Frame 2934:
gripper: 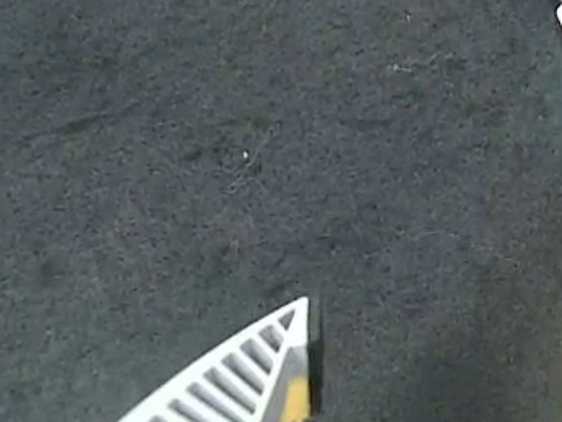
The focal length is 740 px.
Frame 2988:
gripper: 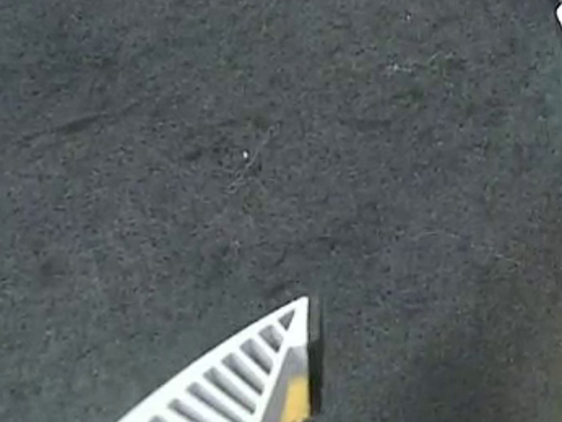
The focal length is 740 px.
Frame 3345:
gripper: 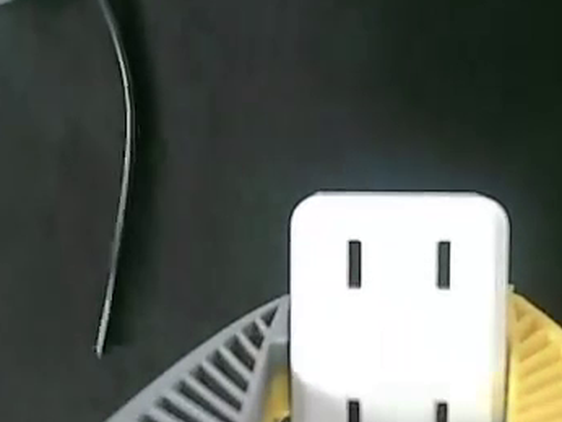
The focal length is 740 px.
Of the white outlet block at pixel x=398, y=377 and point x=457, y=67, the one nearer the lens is the white outlet block at pixel x=398, y=377.
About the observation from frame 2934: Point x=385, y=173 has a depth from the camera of 19.8 centimetres.
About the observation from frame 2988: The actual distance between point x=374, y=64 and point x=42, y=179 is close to 9.5 centimetres.
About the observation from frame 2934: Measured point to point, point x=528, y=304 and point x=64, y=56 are 14.3 centimetres apart.
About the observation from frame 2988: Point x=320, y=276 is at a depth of 19.1 centimetres.
